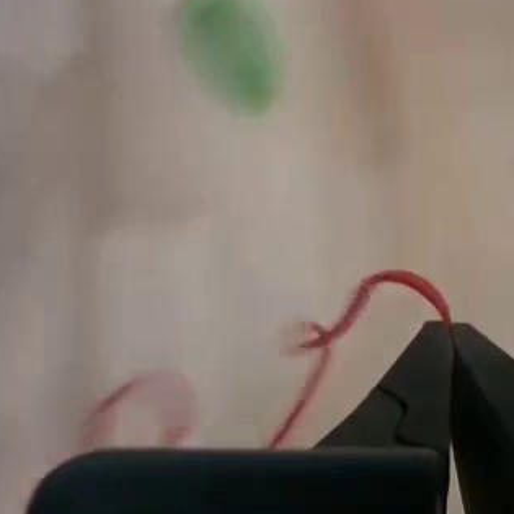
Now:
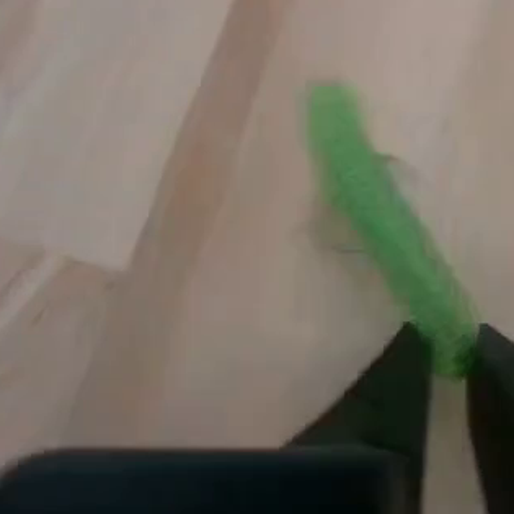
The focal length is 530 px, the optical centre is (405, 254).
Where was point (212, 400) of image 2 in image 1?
[157, 101]
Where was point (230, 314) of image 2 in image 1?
[150, 65]
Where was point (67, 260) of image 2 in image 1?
[58, 63]
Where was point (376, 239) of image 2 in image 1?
[207, 16]
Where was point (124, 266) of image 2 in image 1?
[88, 59]
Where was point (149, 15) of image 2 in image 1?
out of view
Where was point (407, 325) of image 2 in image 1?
on the gripper
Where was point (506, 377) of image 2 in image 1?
on the gripper
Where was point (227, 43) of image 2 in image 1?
out of view
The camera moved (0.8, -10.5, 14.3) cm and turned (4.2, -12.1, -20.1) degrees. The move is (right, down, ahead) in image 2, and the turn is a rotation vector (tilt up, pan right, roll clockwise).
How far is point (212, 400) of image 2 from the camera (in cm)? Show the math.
Same point in image 1: (157, 101)
Lens distortion: small
Corrected for the turn = (157, 101) rotated by (-4.2, 12.1, 20.1) degrees = (339, 99)
Disparity in y = 99 - 400 = -301 px
Pixels from centre = 99 - 254 = -155 px
Depth = (focal length * move down - pixels from centre * move ahead) / disparity = (530 * (-10.5) - (-155) * 14.3) / (-301) = (-5565 - (-2216.5)) / (-301) = -3348.5 / (-301) = 11.1 cm
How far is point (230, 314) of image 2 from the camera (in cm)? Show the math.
Same point in image 1: (150, 65)
Lens distortion: small
Corrected for the turn = (150, 65) rotated by (-4.2, 12.1, 20.1) degrees = (345, 66)
Disparity in y = 66 - 314 = -248 px
Pixels from centre = 66 - 254 = -188 px
Depth = (focal length * move down - pixels from centre * move ahead) / disparity = (530 * (-10.5) - (-188) * 14.3) / (-248) = (-5565 - (-2688.4)) / (-248) = -2876.6 / (-248) = 11.6 cm
